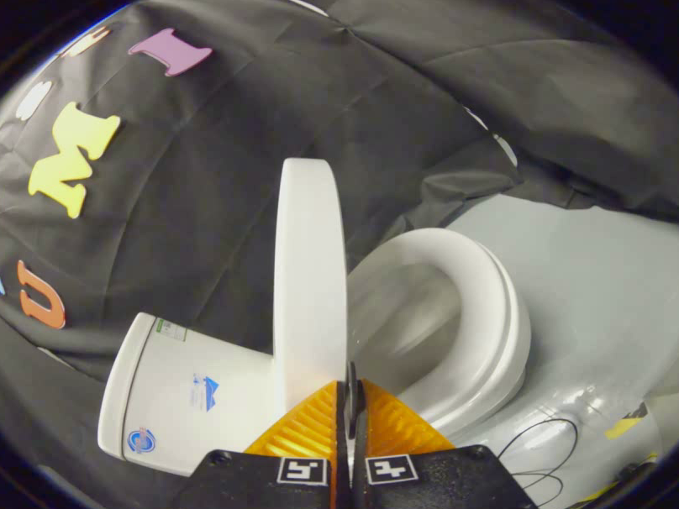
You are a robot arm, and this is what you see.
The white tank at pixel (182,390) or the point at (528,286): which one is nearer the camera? Looks like the white tank at pixel (182,390).
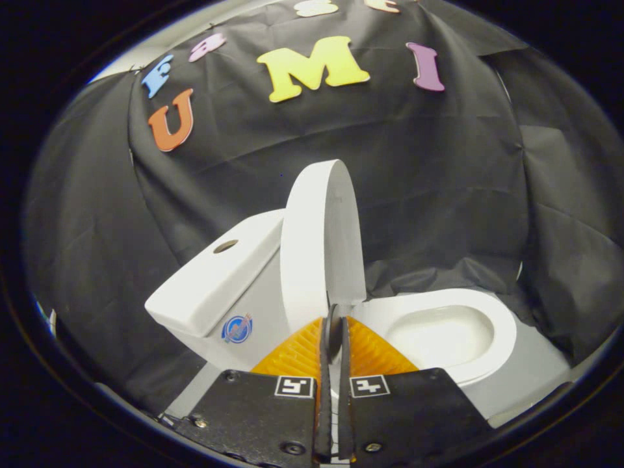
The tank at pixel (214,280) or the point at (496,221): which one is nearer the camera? Looks like the tank at pixel (214,280).
